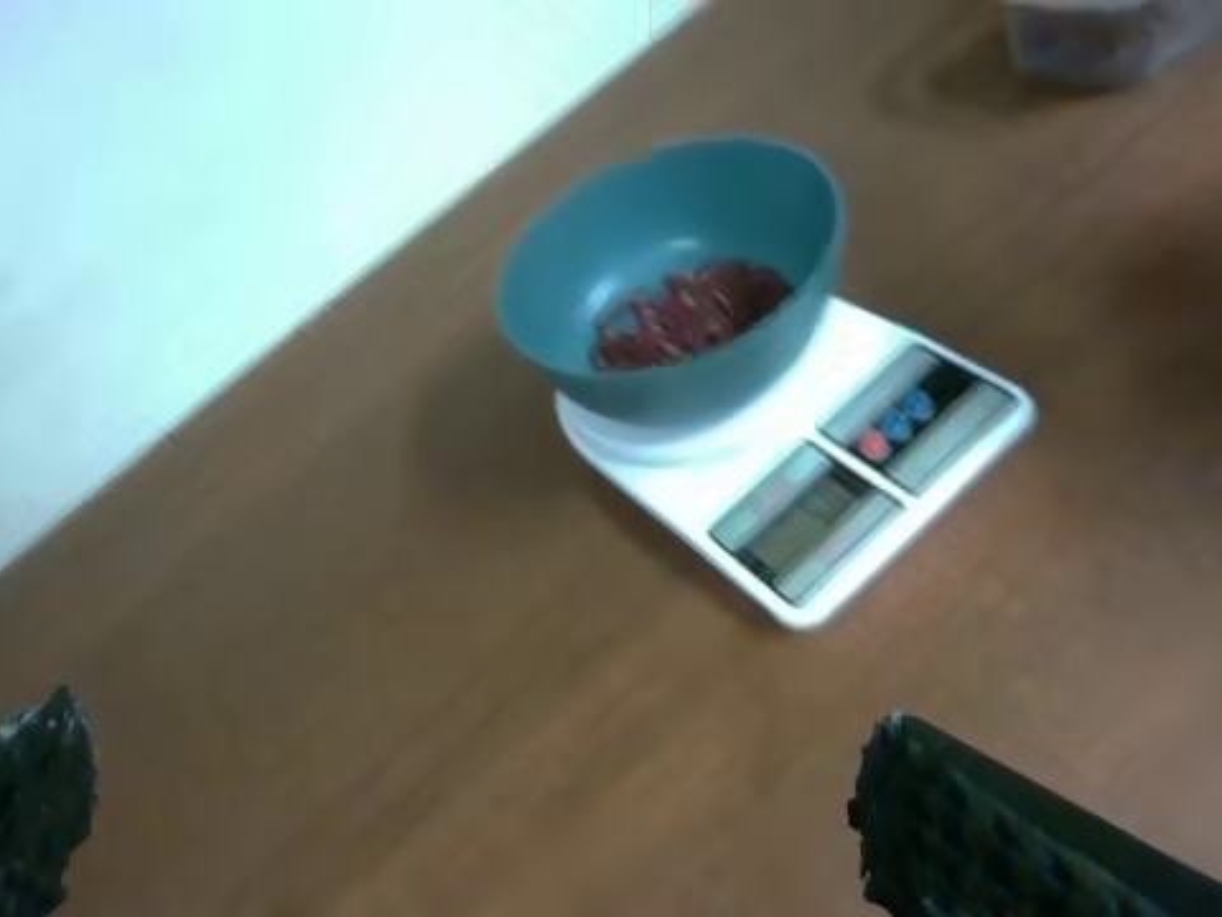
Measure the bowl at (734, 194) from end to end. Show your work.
Physical size ≈ 16.8 cm
Endpoints: (563, 391), (804, 150)
Apparent size = √((804 − 563)² + (391 − 150)²) = 341 px
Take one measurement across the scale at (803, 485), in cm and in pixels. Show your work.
Physical size ≈ 15.4 cm
Endpoints: (672, 528), (890, 321)
Apparent size = √((890 − 672)² + (528 − 321)²) = 301 px
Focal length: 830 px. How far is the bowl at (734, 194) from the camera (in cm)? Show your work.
Depth = focal length × physical size / apparent size = 830 × 16.8 / 341 = 40.9 cm
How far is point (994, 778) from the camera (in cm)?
7.7
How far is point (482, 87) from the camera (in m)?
0.676
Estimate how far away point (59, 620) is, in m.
0.585
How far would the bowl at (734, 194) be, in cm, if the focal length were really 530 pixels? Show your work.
Depth = focal length × physical size / apparent size = 530 × 16.8 / 341 = 26.1 cm
